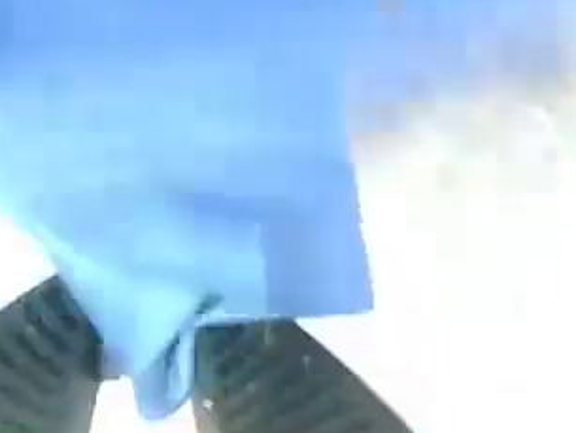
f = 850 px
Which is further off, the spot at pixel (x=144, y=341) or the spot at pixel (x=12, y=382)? Looks like the spot at pixel (x=144, y=341).
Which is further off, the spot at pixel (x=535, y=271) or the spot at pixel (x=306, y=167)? Looks like the spot at pixel (x=535, y=271).
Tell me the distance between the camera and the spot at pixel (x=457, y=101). 0.134 m from the camera.
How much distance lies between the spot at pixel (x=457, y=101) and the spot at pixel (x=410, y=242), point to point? Roughly 0.029 m in a straight line.
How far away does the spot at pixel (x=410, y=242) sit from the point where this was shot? About 0.152 m.
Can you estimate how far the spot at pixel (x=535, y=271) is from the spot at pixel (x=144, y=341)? Around 0.072 m, point to point.
